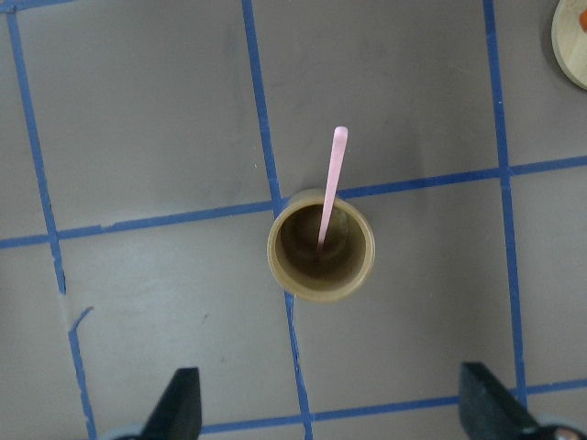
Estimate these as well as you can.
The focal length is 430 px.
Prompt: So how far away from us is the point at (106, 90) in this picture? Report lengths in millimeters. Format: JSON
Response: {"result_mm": 440}

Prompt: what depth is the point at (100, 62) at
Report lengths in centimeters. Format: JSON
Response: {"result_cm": 43.7}

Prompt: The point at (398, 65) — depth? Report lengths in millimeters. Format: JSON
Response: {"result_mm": 428}

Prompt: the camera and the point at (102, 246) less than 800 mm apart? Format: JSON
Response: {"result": true}

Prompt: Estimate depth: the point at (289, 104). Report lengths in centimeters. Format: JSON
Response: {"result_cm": 43.6}

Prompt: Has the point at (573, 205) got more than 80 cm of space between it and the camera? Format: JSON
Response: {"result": false}

